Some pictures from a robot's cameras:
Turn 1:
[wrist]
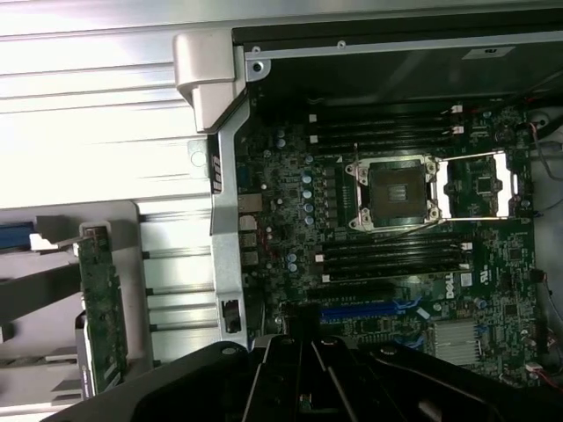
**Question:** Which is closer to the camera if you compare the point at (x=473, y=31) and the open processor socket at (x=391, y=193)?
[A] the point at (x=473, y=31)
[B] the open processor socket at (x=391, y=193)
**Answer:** A

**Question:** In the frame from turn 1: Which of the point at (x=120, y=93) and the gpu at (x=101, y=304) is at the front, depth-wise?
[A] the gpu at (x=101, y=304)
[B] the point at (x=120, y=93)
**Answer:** A

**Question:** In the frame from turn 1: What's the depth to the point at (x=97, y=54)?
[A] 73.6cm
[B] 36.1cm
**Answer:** B

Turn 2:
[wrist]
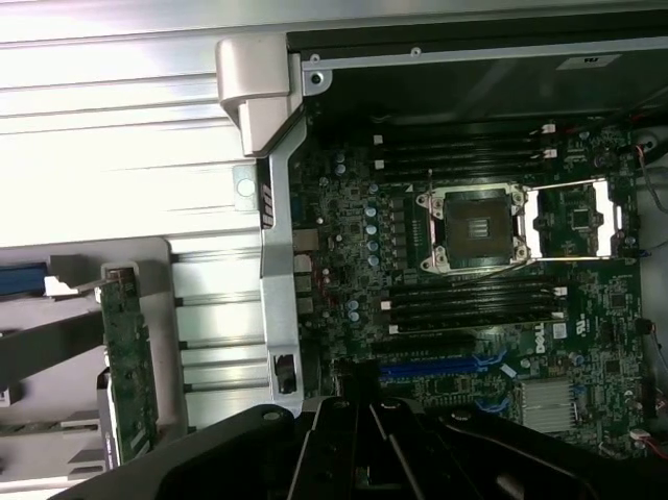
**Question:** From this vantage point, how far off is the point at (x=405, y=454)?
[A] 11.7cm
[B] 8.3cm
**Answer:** B

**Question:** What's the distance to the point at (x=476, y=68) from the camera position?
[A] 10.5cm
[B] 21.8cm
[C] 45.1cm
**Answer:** B

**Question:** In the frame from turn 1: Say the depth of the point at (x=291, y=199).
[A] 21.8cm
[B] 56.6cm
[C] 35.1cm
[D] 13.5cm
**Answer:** C

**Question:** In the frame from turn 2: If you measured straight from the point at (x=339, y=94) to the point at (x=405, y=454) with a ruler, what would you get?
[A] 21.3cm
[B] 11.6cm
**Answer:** A

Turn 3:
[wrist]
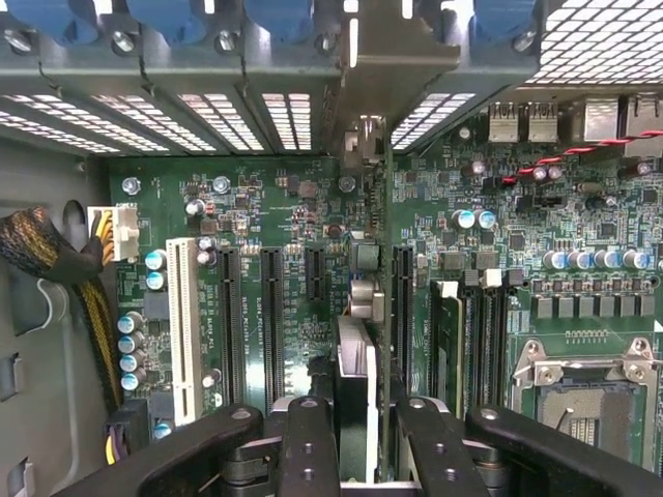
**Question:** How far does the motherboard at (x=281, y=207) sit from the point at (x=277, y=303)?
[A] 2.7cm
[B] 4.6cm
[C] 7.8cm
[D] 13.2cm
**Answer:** B

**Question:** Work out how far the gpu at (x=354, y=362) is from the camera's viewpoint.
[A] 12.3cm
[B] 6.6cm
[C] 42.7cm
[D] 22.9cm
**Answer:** A

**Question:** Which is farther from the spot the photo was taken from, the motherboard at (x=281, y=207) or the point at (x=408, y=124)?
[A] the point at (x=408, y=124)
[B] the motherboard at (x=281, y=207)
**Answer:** B

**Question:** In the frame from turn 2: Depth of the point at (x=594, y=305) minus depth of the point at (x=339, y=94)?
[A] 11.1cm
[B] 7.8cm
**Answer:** A

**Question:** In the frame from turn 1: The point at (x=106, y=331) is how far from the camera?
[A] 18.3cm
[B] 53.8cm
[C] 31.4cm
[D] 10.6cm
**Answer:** C

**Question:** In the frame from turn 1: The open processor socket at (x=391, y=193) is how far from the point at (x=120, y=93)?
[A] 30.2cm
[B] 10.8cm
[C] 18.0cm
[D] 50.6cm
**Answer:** A

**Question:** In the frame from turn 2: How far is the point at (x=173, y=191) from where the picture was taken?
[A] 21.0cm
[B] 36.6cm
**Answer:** B

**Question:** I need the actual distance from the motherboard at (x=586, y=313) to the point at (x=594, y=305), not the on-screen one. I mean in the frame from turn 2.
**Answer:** 1.0cm

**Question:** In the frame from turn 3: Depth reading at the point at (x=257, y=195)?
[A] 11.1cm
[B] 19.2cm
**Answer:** B

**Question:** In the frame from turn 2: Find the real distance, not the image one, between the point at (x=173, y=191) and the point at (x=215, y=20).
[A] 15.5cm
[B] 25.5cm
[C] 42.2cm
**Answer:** A

